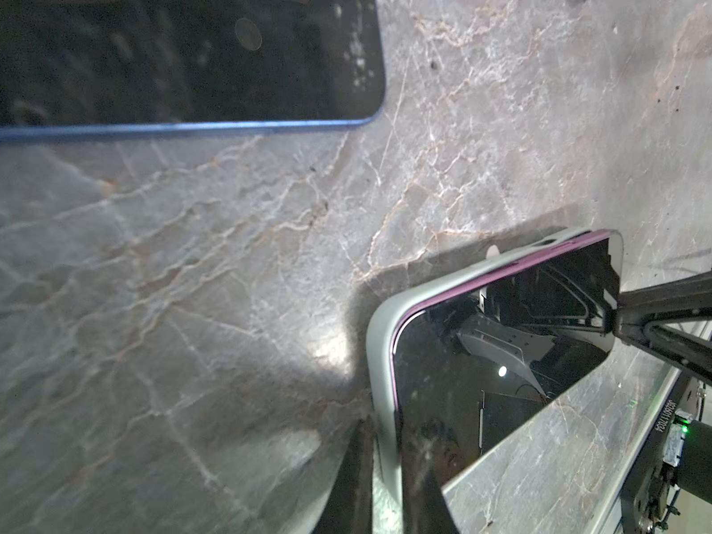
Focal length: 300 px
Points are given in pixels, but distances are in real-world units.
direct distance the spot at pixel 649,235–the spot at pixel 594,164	11.6 cm
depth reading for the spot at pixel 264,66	6.9 cm
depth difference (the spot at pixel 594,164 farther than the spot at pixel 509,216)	3.5 cm
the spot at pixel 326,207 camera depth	8.8 cm
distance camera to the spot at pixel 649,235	21.8 cm
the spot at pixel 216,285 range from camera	7.6 cm
